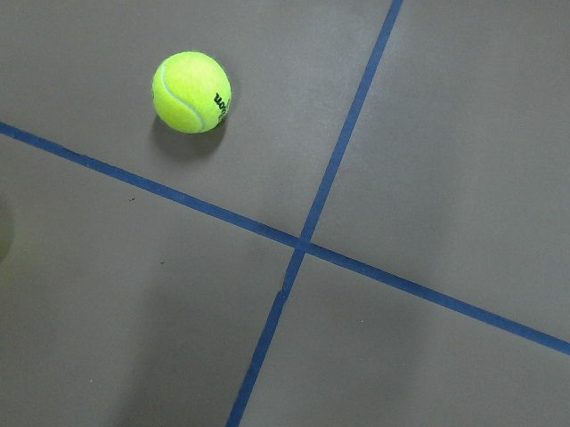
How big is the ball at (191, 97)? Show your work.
Real size ≈ 6.5 cm
Edges: (191, 52), (191, 132)
Size in the image = 132 - 52 = 80 px
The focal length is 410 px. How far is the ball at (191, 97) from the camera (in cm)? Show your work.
Depth = focal length * real size / size in the image = 410 * 6.5 / 80 = 33.3 cm
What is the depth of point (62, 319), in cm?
35.0
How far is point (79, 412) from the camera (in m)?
0.336
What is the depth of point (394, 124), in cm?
39.0
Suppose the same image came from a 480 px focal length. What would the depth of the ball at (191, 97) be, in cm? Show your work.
Depth = focal length * real size / size in the image = 480 * 6.5 / 80 = 39.0 cm
